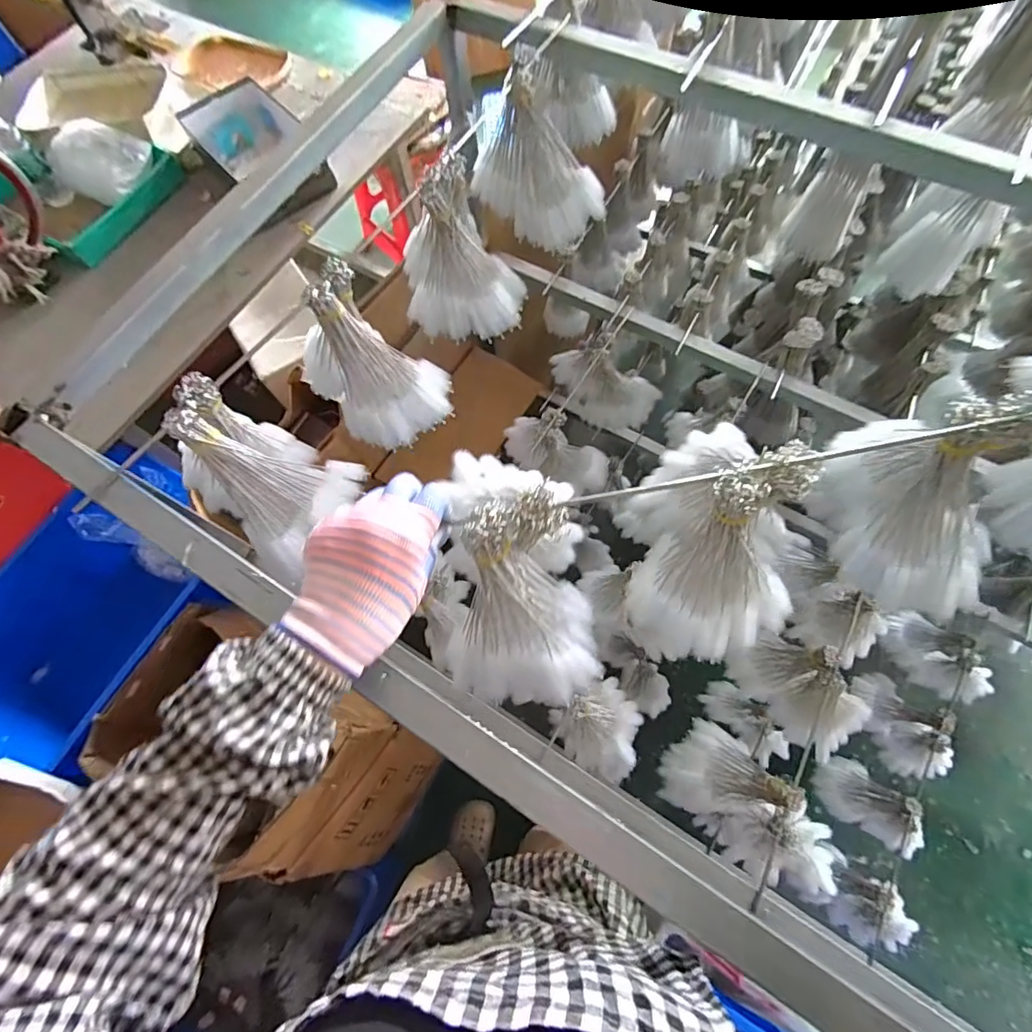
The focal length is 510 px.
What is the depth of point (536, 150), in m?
0.67
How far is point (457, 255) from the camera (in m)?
0.60
